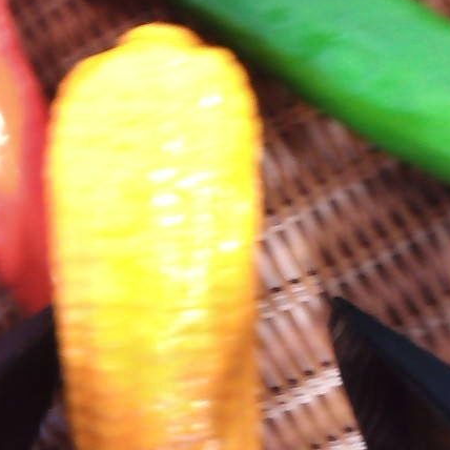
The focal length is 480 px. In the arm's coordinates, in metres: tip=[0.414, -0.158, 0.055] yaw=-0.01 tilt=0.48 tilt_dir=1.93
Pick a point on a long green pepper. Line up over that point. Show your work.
Long green pepper: pixel (433, 87)
Spot straight below the gripper: (203, 313)
Gap right in the image: about 0.052 m
Gap up in the image: about 0.051 m
Image right, in the arm's axes = (cos(yaw), sin(yaw)) = (cos(-0.01), sin(-0.01)) = (1.000, -0.010)
Image up, in the arm's axes = (-sin(yaw), cos(yaw)) = (0.010, 1.000)
Move = gap right * image right + gap up * image up = 0.052 * (1.000, -0.010) + 0.051 * (0.010, 1.000) = (0.053, 0.050) m
Goal = tip + move = (0.414, -0.158) + (0.053, 0.050) = (0.467, -0.108) m
Length of the move = sqrt(0.053^2 + 0.050^2) = 0.073 m
Lined up already (within 0.02 m)? 0.073 >= 0.02, so no
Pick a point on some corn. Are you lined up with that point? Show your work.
Corn: pixel (152, 165)
Spot straight below the gripper: (203, 313)
Gap right in the image: about -0.004 m
Gap up in the image: about 0.034 m
Image right, in the arm's axes = (cos(yaw), sin(yaw)) = (cos(-0.01), sin(-0.01)) = (1.000, -0.010)
Image up, in the arm's axes = (-sin(yaw), cos(yaw)) = (0.010, 1.000)
Move = gap right * image right + gap up * image up = -0.004 * (1.000, -0.010) + 0.034 * (0.010, 1.000) = (-0.004, 0.034) m
Goal = tip + move = (0.414, -0.158) + (-0.004, 0.034) = (0.410, -0.124) m
Length of the move = sqrt((-0.004)^2 + 0.034^2) = 0.034 m
Lined up (within 0.02 m)? 0.034 >= 0.02, so no
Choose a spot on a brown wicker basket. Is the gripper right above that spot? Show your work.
Brown wicker basket: pixel (430, 256)
Spot straight below the gripper: (203, 313)
Gap right in the image: about 0.061 m
Gap up in the image: about 0.015 m
Image right, in the arm's axes = (cos(yaw), sin(yaw)) = (cos(-0.01), sin(-0.01)) = (1.000, -0.010)
Image up, in the arm's axes = (-sin(yaw), cos(yaw)) = (0.010, 1.000)
Move = gap right * image right + gap up * image up = 0.061 * (1.000, -0.010) + 0.015 * (0.010, 1.000) = (0.061, 0.014) m
Goal = tip + move = (0.414, -0.158) + (0.061, 0.014) = (0.475, -0.144) m
Length of the move = sqrt(0.061^2 + 0.014^2) = 0.063 m
Lined up (within 0.02 m)? 0.063 >= 0.02, so no
